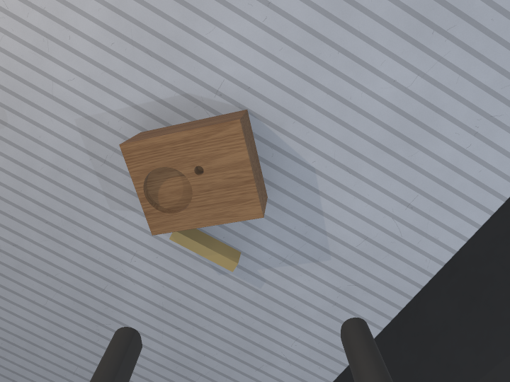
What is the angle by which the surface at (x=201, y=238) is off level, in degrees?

90

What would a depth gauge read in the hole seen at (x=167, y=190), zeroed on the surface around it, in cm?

0.8

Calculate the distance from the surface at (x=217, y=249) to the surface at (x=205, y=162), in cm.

10.6

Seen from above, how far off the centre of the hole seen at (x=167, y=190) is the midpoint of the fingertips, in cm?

8.7

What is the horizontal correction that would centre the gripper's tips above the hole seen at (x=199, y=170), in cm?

6.1

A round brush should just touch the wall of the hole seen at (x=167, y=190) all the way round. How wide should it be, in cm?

4.4

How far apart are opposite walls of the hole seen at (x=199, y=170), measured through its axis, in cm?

0.8

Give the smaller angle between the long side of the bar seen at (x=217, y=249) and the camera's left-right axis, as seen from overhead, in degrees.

29

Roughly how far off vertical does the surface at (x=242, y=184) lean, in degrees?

90

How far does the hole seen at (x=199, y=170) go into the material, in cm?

1.1

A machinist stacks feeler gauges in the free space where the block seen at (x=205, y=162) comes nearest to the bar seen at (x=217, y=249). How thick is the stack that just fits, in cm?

0.9

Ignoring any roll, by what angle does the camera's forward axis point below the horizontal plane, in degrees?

67

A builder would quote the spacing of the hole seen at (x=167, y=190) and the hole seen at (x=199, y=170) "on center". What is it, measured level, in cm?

3.5

